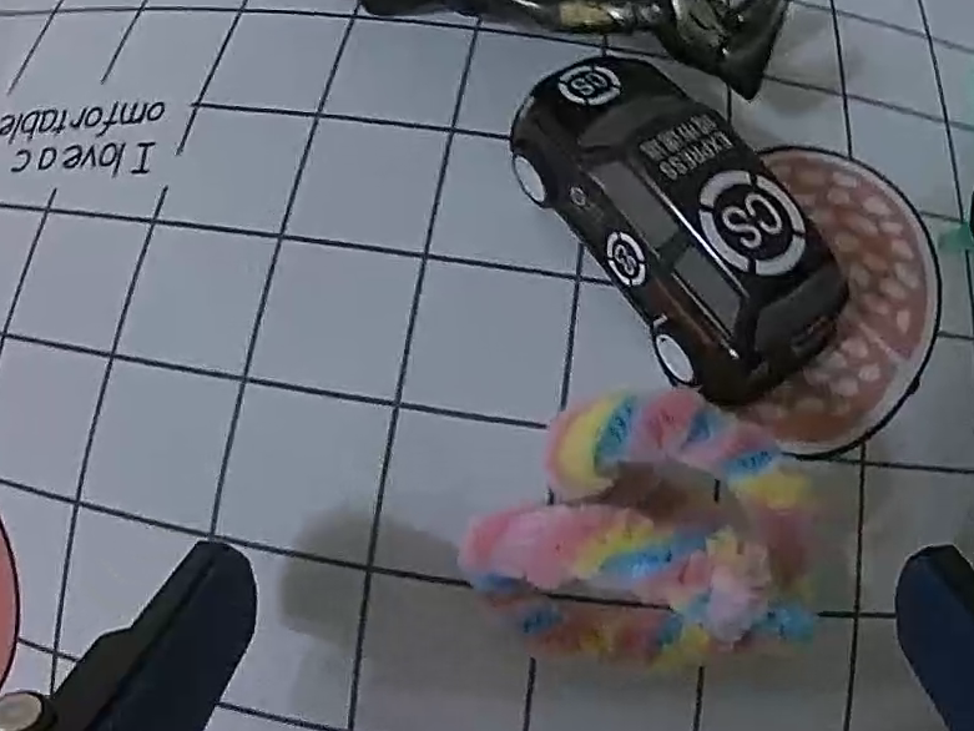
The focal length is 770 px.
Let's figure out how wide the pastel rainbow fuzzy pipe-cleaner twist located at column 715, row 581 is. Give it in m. 0.050 m
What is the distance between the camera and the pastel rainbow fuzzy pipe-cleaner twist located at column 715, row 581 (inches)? 3.8 in
